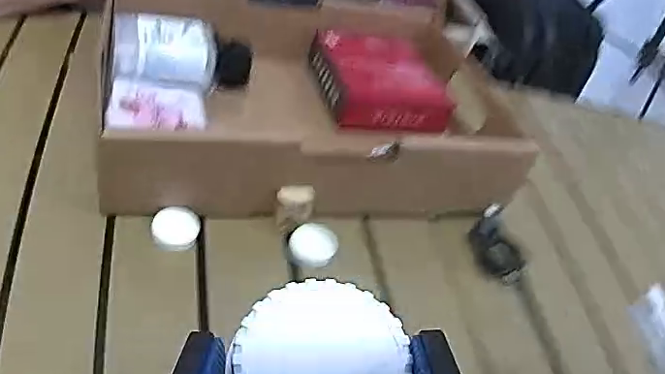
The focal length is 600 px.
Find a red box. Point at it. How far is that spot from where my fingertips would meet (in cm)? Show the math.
Where the fingertips would meet: pixel (310, 349), depth ≈ 13.1 cm
Red box: pixel (374, 82), depth ≈ 48.5 cm
Ahead = object depth − fingertip depth = 48.5 − 13.1 = 35.4 cm
Right of the fingertips ≈ 5.2 cm
Down from the fingertips ≈ -12.6 cm
Straight-line distance = √(ahead² + right² + down²) = √(35.4² + 5.2² + (-12.6)²) = 37.9 cm
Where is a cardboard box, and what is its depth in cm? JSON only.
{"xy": [347, 174], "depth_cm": 38.4}
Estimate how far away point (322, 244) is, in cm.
37.7
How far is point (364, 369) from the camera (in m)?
0.113
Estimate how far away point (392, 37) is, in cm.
55.5
